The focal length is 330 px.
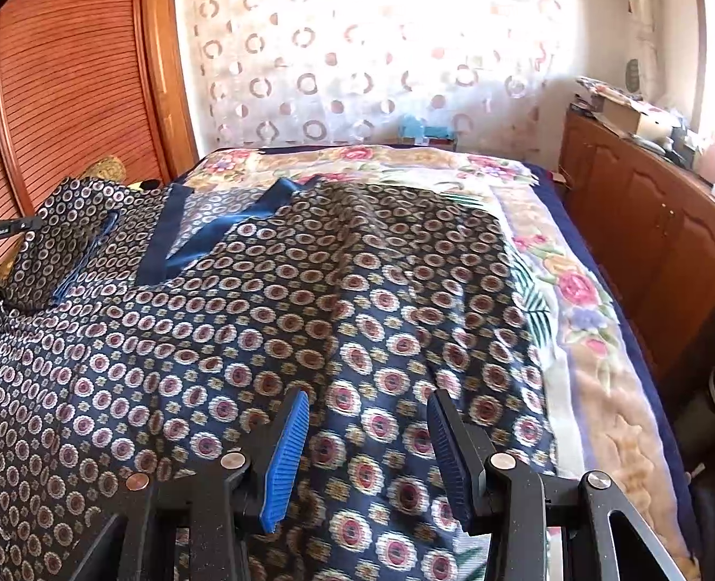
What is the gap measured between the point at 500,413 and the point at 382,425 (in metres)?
0.056

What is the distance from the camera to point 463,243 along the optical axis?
0.788 feet

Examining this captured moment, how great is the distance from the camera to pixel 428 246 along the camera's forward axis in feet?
0.773

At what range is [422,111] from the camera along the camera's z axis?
1766 mm

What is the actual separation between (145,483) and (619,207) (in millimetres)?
1655

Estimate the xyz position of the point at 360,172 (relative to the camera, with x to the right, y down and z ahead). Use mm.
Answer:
(9, -424, 1155)

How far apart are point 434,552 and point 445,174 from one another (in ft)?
3.876

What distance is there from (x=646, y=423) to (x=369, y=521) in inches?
21.79

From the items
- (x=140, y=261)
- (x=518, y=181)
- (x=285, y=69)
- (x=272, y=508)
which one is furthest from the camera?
(x=285, y=69)

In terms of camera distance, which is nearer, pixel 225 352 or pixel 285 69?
pixel 225 352

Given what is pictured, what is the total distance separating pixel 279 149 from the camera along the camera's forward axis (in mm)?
1413

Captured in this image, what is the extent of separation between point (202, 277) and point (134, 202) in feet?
0.833

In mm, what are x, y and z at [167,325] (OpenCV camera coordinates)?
(-122, 20, 190)

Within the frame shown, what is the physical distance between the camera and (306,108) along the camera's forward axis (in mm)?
1861

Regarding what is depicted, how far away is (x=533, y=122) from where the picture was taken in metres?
1.624

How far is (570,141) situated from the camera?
153.6 cm

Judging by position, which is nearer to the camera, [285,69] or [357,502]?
[357,502]

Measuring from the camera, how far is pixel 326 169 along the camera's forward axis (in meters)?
1.198

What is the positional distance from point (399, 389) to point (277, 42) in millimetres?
2187

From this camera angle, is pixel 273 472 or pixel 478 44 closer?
pixel 273 472

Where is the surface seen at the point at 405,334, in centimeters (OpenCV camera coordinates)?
(2.4, 2.2, 16.2)

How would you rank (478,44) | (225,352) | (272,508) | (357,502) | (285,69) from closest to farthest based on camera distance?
(272,508)
(357,502)
(225,352)
(478,44)
(285,69)

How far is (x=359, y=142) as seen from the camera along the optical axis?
196.9 centimetres
